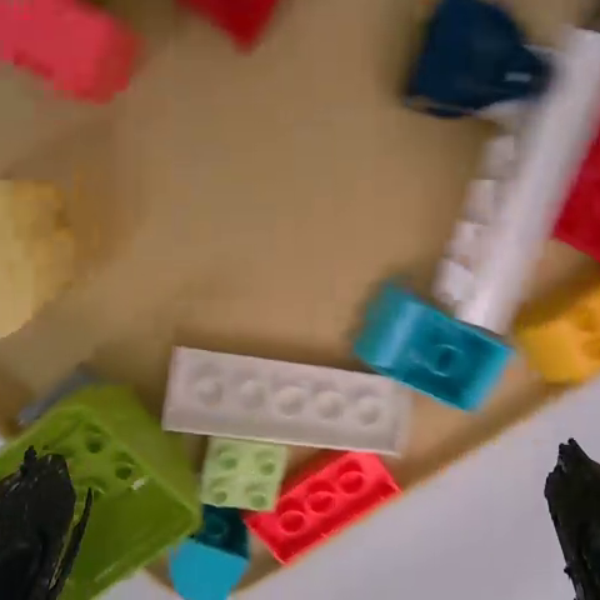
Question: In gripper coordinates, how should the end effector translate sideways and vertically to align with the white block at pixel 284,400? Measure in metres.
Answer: left 0.009, down 0.048

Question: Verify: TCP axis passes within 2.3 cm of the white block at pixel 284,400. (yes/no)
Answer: no

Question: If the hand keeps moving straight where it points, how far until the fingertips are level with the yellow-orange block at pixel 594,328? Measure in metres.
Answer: 0.103

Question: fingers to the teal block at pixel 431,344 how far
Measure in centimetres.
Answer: 11.2

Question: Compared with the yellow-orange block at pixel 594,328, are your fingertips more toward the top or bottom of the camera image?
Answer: bottom

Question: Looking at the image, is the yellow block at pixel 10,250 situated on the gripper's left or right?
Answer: left

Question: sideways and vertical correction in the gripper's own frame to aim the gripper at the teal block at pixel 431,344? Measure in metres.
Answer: right 0.050, down 0.026

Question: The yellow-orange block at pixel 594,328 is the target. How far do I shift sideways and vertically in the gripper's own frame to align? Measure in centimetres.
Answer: right 11.8, down 2.3

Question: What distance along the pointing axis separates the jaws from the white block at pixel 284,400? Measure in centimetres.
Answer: 8.9

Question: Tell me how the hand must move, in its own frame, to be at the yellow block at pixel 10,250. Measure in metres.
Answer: left 0.091, up 0.022, forward 0.071

